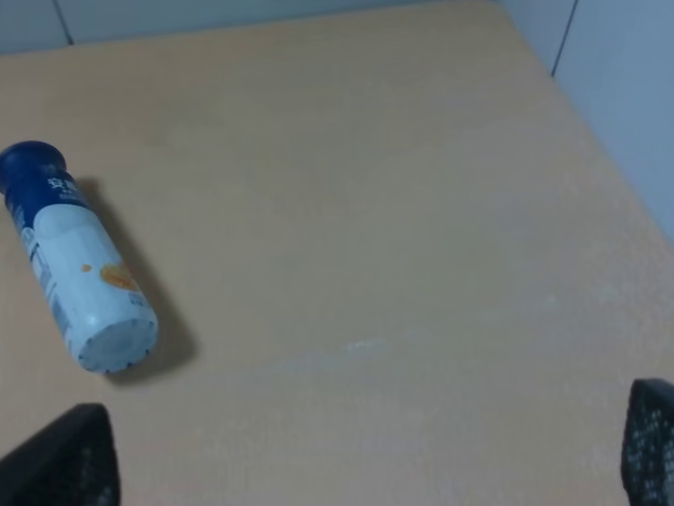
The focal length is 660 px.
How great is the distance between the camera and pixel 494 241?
470mm

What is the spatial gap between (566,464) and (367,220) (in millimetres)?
211

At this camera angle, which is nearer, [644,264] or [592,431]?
[592,431]

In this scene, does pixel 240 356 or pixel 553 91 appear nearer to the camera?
pixel 240 356

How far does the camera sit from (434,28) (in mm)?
652

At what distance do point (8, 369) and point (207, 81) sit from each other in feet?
1.00

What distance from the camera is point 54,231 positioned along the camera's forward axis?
40.6cm

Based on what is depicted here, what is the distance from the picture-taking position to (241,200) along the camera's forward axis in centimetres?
49.5

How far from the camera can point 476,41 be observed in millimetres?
638

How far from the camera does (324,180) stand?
51.1 cm

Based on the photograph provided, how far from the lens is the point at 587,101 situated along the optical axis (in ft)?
1.83

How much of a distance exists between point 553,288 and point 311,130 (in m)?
0.23

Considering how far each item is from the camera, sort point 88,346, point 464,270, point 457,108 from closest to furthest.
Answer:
point 88,346 < point 464,270 < point 457,108

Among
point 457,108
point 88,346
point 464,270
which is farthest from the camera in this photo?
point 457,108

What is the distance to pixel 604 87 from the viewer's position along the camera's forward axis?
0.54 metres

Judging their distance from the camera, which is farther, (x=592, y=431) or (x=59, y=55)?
(x=59, y=55)

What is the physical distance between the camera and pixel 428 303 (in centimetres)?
43.4

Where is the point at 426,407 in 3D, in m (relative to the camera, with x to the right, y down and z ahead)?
(0.052, 0.090, 0.385)

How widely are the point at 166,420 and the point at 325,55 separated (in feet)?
1.25

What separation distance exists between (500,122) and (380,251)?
180 mm

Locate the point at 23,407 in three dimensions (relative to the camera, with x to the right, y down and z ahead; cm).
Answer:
(-18.0, 8.9, 38.3)

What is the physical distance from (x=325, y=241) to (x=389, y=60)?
23.5 centimetres

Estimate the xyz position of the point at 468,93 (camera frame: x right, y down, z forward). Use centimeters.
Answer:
(11.6, -14.1, 58.4)
